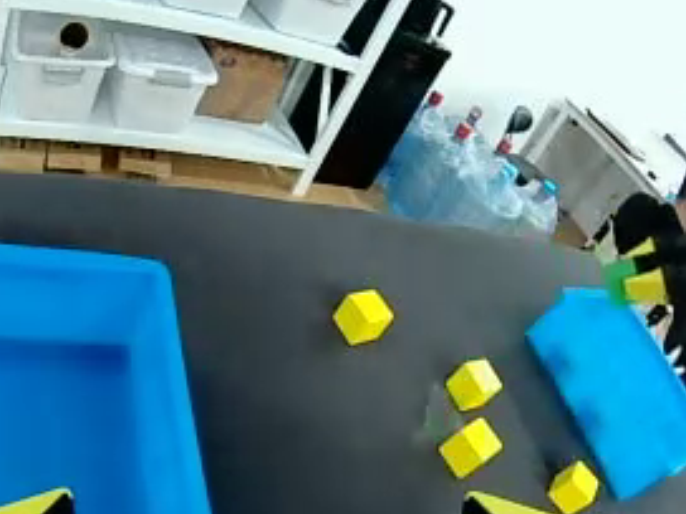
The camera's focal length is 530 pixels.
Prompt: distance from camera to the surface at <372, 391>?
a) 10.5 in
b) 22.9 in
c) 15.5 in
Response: c)

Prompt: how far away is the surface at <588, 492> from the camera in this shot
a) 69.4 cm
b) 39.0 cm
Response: b)

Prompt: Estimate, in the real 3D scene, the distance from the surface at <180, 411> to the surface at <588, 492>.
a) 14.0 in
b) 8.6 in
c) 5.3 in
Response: a)

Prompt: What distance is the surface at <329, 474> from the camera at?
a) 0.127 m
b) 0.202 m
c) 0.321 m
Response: c)

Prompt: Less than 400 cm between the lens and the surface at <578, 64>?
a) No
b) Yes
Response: b)

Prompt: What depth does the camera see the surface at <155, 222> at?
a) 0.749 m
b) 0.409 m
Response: b)

